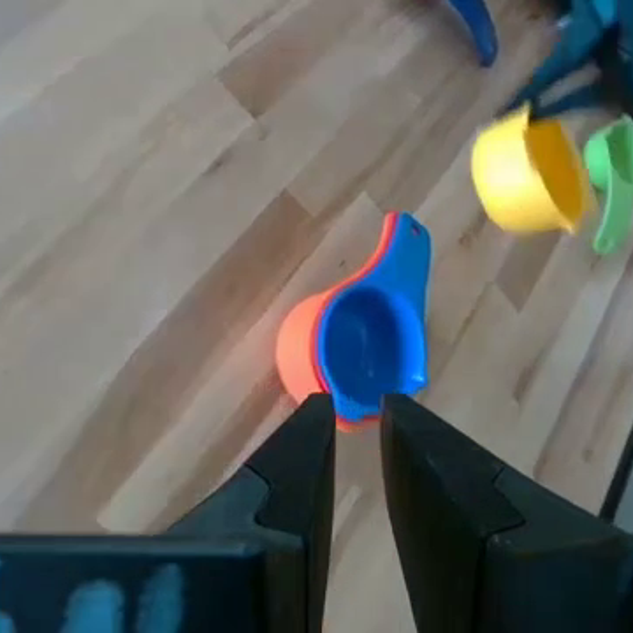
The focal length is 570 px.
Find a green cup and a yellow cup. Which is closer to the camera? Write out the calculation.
Green cup: pixel (614, 157), depth ~ 56.8 cm
Yellow cup: pixel (528, 173), depth ~ 30.3 cm
Comparison: 30.3 < 56.8
Closer to the camera: yellow cup
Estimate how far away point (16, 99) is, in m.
0.307
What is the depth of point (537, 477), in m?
0.480
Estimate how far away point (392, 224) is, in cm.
36.8
